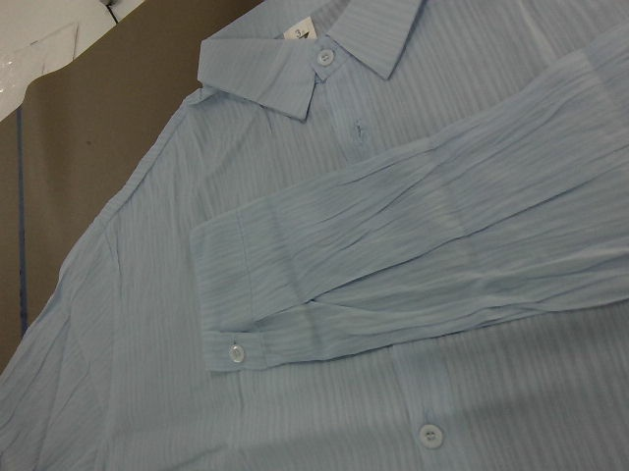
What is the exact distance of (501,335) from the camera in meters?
0.237

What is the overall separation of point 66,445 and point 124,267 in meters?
0.161

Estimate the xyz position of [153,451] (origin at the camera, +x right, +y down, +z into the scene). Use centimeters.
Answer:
(-12.0, 16.2, 33.8)

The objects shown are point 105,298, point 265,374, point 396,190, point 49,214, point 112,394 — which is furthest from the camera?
point 49,214

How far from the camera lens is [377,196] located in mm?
288

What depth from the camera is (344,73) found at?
0.320 metres

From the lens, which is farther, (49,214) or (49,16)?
(49,16)

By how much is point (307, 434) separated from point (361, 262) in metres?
0.111

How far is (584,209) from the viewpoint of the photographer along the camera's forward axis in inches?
9.08

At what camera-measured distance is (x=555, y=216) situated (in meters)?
0.237

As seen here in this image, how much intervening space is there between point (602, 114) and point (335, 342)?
195 mm

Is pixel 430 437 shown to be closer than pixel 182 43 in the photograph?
Yes

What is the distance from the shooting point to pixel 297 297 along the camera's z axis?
30.3cm

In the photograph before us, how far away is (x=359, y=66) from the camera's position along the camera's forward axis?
316mm

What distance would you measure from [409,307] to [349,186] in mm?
89

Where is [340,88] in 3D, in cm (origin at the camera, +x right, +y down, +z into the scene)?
(1.7, -10.2, 31.9)

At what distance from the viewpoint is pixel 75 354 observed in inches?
16.04

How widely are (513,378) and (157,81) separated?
0.381m

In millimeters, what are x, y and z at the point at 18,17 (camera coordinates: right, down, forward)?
(-548, -400, 831)

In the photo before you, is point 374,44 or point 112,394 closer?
point 374,44

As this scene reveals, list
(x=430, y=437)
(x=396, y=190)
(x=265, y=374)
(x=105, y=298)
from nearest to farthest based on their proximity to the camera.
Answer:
1. (x=430, y=437)
2. (x=396, y=190)
3. (x=265, y=374)
4. (x=105, y=298)

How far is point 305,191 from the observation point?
318mm

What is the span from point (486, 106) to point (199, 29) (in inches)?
10.73
